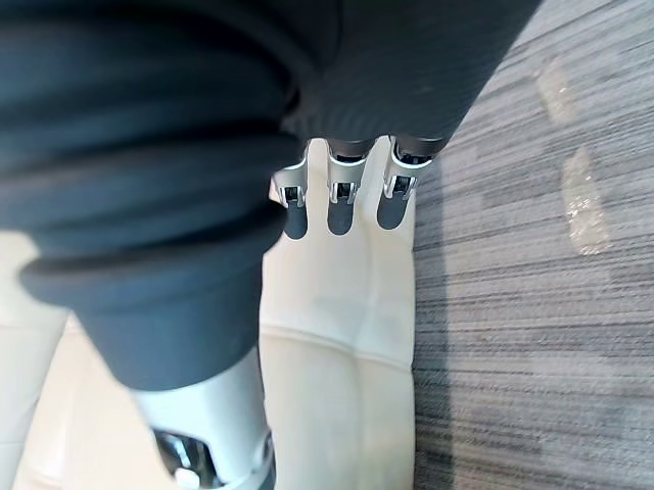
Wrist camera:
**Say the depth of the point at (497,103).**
590 mm

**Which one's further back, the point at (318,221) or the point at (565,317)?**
the point at (565,317)

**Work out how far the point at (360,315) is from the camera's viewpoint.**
364 mm

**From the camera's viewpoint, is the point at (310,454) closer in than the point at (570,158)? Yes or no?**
yes

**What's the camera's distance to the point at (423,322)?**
527 mm

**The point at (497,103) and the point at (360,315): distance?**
518 mm

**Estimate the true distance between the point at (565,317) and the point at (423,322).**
192 mm

